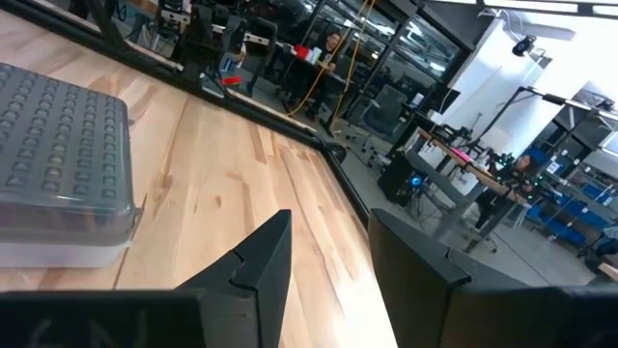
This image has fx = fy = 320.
Q1. the depth at the box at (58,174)? Give it in inches. No need to be exact.
A1. About 9 in.

Q2. With respect to the gripper, is the box located on the left or on the right?
A2. Left.

